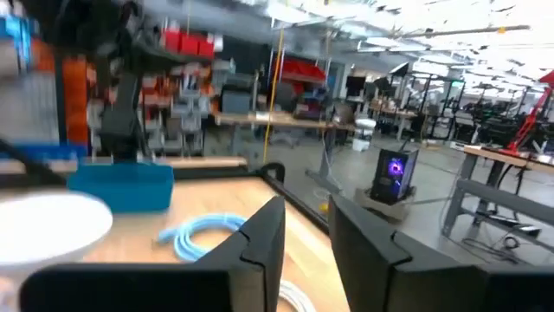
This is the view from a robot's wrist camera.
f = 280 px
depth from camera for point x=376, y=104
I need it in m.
About 5.08 m.
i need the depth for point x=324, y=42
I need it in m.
The camera is 5.19 m from point x=324, y=42.
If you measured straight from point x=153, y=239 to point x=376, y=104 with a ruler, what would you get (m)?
5.15 m or so.
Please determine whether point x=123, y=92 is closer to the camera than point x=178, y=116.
Yes
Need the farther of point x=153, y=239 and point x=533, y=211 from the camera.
I'd go with point x=533, y=211.
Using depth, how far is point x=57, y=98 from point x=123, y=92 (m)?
Estimated: 2.17 m.
